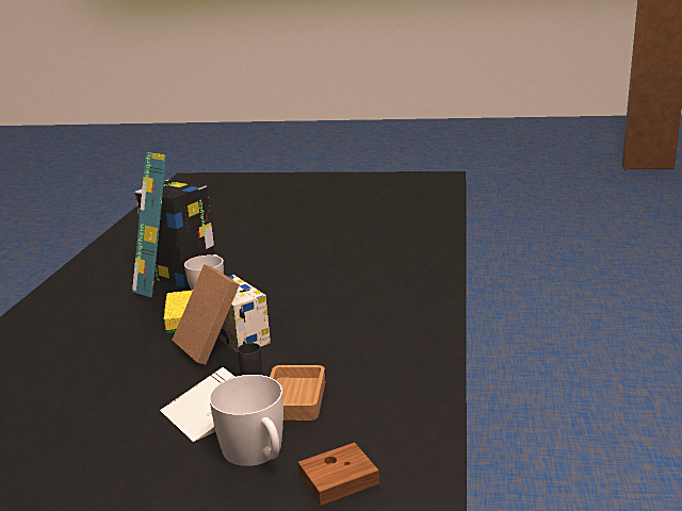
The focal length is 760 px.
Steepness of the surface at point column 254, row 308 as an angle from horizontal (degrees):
90 deg
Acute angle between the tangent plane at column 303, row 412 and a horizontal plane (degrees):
90 deg
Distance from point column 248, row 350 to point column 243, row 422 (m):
0.23 m
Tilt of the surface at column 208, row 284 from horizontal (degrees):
57 deg
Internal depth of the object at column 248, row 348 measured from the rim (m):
0.04 m
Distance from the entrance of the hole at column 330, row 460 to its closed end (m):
0.01 m
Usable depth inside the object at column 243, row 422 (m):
0.07 m
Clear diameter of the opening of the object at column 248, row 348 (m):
0.03 m
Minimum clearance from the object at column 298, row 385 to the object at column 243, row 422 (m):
0.02 m
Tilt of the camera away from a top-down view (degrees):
68 deg
